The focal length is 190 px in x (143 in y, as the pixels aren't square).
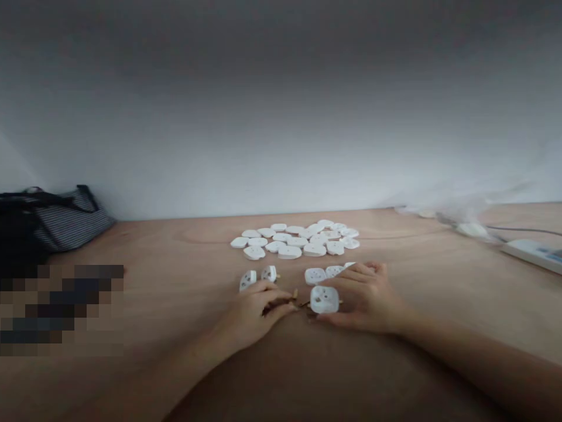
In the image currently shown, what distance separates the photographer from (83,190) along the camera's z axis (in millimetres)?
638

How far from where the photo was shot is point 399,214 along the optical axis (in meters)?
0.590

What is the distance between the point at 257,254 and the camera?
0.426 metres

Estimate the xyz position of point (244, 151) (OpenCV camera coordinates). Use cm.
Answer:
(-13.1, -29.1, 72.7)

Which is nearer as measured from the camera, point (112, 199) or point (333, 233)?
point (333, 233)

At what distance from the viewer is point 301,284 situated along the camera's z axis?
332 millimetres

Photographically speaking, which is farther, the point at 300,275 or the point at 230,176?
the point at 230,176

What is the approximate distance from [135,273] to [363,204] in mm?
663

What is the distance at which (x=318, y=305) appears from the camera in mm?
256

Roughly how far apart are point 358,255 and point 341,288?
6.65 inches

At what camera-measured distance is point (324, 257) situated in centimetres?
39.6

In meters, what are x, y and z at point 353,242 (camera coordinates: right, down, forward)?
(0.175, 0.100, 0.445)

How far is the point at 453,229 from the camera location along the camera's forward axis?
0.477 m

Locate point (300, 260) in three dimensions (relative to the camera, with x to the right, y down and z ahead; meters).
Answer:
(0.042, 0.137, 0.395)

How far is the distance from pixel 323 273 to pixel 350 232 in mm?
197

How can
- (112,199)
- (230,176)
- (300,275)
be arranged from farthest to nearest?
(112,199) → (230,176) → (300,275)

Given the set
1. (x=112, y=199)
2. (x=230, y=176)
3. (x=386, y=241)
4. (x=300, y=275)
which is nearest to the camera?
(x=300, y=275)

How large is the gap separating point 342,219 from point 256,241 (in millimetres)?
283

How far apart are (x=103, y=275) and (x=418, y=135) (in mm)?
914

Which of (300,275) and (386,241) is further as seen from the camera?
(386,241)

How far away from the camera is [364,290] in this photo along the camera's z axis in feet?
0.731

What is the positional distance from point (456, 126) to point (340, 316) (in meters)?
0.691

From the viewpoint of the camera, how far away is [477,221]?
439 millimetres
